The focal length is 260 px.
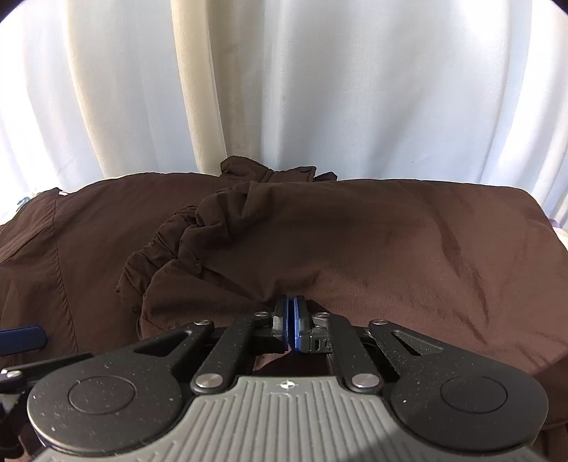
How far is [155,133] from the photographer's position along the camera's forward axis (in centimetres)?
33.2

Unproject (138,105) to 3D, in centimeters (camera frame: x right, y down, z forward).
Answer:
(-21.7, -19.9, 30.1)

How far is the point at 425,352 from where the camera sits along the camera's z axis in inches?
2.65

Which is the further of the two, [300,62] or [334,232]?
[300,62]

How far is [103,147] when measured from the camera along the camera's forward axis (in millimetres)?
349

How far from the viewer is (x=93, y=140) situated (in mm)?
338

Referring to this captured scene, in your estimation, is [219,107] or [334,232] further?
[219,107]

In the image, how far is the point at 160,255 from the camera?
153 millimetres

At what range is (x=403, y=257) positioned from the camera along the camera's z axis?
0.489ft

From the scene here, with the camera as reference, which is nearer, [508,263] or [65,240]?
[508,263]

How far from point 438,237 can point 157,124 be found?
373 mm

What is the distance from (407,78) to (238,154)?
0.252m

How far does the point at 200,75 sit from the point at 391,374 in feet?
1.087

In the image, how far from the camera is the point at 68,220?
0.668 ft

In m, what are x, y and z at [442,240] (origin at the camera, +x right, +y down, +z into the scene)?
(0.102, -0.002, 0.154)

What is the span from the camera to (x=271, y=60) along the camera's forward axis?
0.261m
